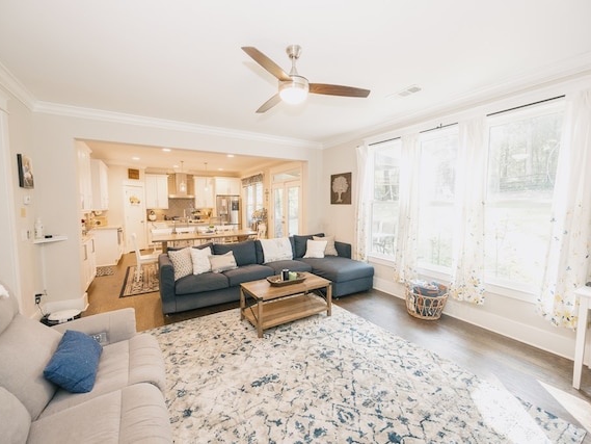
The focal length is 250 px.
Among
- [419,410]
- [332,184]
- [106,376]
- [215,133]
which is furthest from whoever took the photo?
[332,184]

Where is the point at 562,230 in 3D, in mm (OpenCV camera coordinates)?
(2518, 77, 2444)

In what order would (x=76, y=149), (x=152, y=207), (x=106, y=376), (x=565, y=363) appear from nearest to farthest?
(x=106, y=376) → (x=565, y=363) → (x=76, y=149) → (x=152, y=207)

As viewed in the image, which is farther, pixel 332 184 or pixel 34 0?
pixel 332 184

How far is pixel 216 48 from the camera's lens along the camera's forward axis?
2.13 metres

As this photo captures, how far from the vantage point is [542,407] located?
190 cm

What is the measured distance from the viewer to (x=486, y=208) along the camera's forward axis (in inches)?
119

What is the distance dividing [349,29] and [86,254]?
5.12 m

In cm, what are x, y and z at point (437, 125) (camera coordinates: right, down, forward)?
(192, -131, 347)

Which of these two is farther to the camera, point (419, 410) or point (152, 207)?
point (152, 207)

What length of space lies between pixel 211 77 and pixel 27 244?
2.96 meters

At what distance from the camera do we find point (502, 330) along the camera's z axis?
116 inches

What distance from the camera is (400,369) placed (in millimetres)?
2304

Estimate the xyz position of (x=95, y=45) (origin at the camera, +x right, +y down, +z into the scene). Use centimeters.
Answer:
(-166, -146, 207)

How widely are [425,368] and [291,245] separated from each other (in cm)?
292

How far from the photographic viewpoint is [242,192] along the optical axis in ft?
30.6

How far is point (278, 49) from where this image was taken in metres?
2.16

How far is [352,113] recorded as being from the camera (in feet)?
12.3

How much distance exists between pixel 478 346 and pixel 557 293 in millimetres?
882

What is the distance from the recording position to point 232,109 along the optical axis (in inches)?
138

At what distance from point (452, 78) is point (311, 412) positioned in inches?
133

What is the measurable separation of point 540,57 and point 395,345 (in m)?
3.05

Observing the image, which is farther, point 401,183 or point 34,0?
point 401,183
